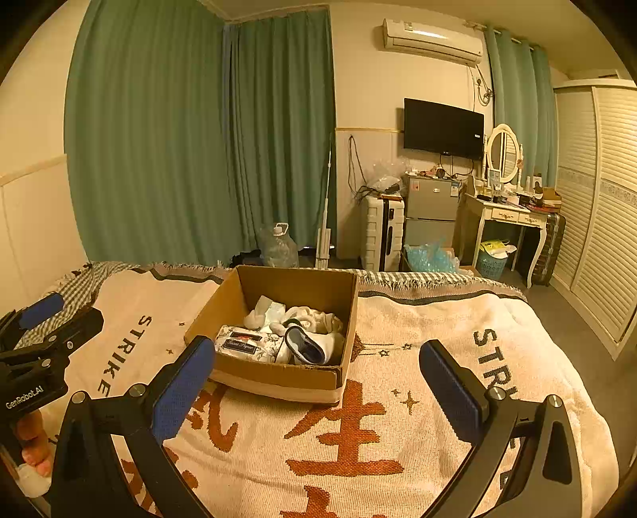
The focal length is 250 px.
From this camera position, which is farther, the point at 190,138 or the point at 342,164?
the point at 342,164

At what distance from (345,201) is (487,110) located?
1.61 meters

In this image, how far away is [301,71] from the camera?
1606 millimetres

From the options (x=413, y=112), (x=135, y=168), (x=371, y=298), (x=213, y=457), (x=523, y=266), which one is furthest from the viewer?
(x=523, y=266)

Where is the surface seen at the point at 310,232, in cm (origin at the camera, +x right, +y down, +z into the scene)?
(-6.9, -32.1, 226.4)

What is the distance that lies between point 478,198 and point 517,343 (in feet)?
5.61

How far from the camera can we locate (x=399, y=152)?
1.77 m

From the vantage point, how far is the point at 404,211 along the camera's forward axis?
1638 millimetres

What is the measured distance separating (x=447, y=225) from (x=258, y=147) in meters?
1.68

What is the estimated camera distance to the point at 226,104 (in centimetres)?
169.1

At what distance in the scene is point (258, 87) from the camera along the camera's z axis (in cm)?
169.2

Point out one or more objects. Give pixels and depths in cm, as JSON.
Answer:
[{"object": "cream blanket", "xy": [398, 418], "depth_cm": 28.8}, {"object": "wrapped tissue pack", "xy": [245, 344], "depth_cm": 34.1}, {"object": "cardboard box", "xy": [275, 339], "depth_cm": 35.7}]

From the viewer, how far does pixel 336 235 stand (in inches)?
85.80

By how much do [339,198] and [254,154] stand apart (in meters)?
0.85

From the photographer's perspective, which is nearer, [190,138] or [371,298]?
[371,298]

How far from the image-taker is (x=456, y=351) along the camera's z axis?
353 mm

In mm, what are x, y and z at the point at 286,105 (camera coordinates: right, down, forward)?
(-263, -1372, 1749)

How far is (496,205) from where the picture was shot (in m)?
1.42
